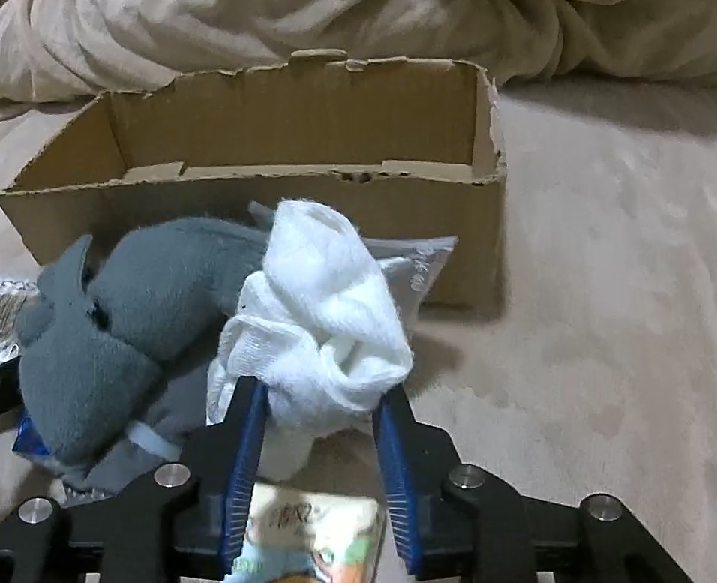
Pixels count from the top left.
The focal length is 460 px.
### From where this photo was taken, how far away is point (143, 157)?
Somewhere near 29.8 cm.

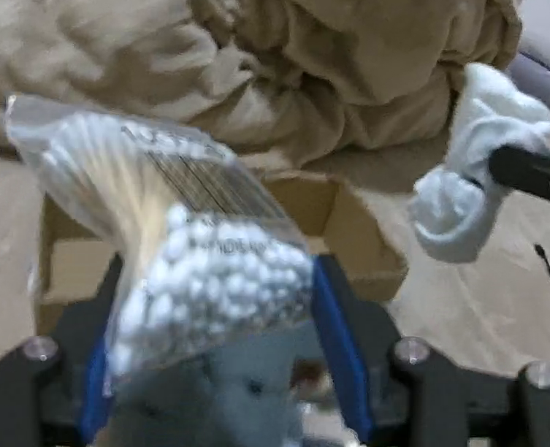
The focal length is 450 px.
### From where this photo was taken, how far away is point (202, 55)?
Somewhere near 41.9 cm.

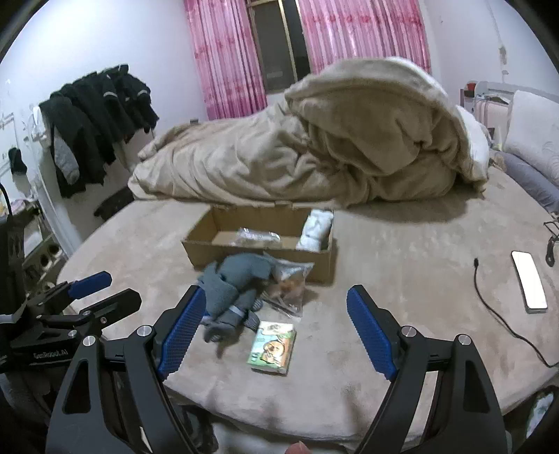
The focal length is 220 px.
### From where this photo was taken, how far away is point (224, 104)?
Somewhere near 259.0 cm.

